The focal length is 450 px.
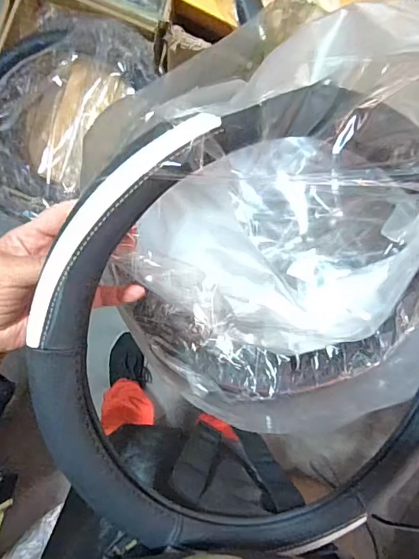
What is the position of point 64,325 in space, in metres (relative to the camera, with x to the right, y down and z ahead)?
(-0.089, 0.029, 0.280)

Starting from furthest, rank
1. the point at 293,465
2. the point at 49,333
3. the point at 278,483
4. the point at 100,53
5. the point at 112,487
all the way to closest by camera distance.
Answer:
the point at 293,465, the point at 100,53, the point at 278,483, the point at 112,487, the point at 49,333

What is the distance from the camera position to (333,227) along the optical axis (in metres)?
0.37

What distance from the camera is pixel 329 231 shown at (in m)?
0.37

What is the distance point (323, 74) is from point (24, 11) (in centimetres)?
90.7

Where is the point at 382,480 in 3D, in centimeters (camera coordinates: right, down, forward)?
(15.7, 18.3, 39.7)

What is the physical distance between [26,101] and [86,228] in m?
0.77

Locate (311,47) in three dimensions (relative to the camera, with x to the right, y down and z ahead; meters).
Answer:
(0.057, -0.128, 0.261)

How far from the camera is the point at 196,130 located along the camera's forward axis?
0.28m

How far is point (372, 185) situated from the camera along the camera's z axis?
0.36 metres

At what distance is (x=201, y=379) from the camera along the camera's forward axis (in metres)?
0.49

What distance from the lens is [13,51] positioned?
0.89 metres

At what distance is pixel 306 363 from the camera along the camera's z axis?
1.727 ft

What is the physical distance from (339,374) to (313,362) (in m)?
0.03

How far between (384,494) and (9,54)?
94.6 centimetres

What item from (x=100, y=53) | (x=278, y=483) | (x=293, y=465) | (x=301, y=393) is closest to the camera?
(x=278, y=483)

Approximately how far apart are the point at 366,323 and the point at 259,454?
27.3cm

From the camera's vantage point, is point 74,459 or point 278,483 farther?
point 278,483

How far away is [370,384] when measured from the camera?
1.686 feet

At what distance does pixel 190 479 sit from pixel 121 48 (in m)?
0.73

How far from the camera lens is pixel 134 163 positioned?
0.27 m

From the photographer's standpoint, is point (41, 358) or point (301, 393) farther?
point (301, 393)

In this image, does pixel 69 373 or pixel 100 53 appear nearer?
pixel 69 373
